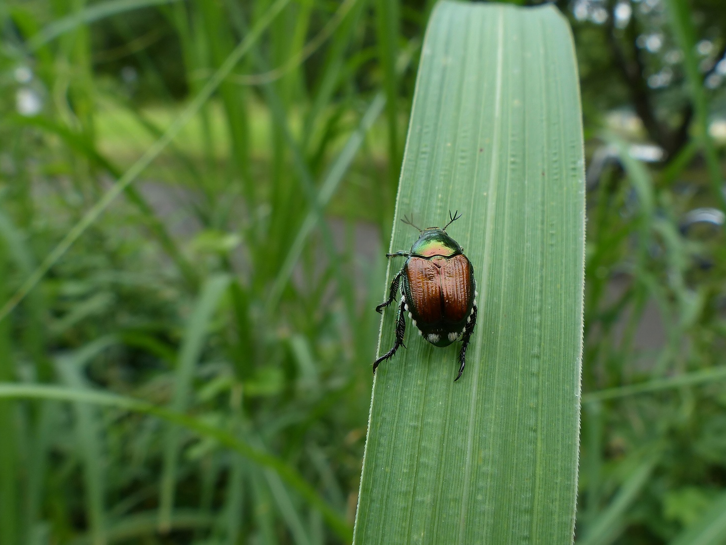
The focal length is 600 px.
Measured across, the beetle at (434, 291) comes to 0.8 centimeters.
